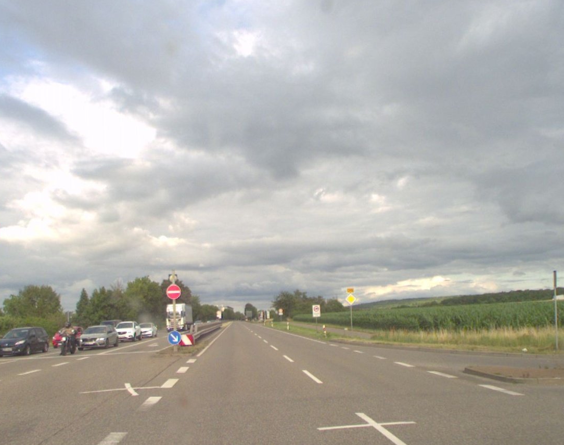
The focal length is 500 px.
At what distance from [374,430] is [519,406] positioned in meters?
3.45

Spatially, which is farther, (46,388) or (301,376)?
(301,376)

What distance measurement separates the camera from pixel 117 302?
6790 centimetres

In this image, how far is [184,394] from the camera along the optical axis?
10.0m

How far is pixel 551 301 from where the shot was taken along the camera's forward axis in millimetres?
47924

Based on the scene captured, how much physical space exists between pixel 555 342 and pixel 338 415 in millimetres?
16117

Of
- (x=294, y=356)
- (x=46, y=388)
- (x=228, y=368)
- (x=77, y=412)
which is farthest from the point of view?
(x=294, y=356)

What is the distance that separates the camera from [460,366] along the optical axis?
15.9m

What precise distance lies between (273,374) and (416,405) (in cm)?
539

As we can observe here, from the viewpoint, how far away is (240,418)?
24.5 ft

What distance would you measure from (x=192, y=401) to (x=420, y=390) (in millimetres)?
4836

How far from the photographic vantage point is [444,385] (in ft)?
37.5

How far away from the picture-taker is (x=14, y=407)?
849 cm

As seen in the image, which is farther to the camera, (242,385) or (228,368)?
(228,368)

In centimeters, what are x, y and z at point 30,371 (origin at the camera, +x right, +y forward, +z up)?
(-839, 1548, -487)

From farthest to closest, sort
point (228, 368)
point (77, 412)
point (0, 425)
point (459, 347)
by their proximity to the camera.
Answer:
point (459, 347), point (228, 368), point (77, 412), point (0, 425)

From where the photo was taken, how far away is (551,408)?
28.1 ft

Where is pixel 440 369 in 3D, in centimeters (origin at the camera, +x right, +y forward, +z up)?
(473, 1530, -443)

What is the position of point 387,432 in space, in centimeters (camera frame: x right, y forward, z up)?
(140, 656, -278)

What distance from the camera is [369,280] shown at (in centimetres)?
3264

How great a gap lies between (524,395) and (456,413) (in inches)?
109

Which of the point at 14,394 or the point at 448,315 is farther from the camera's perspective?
the point at 448,315

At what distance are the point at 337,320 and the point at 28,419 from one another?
6899 cm
